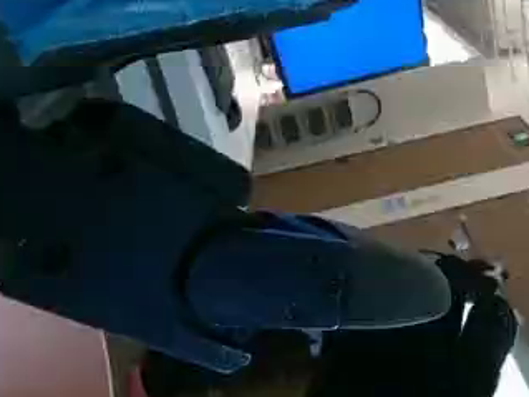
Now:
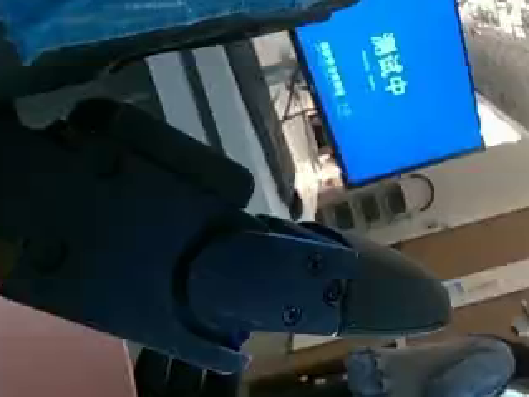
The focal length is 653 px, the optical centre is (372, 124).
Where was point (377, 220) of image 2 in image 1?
[322, 133]
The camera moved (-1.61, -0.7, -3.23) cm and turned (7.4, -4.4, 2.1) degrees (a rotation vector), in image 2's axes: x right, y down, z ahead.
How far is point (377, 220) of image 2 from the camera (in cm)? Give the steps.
In image 1: (322, 133)
Lens distortion: small
Corrected for the turn = (322, 133) rotated by (-7.4, 4.4, -2.1) degrees = (374, 219)
Shift in x = 374 − 377 = -3 px, too small to triangulate
Depth by eye ≈ 516.0 cm
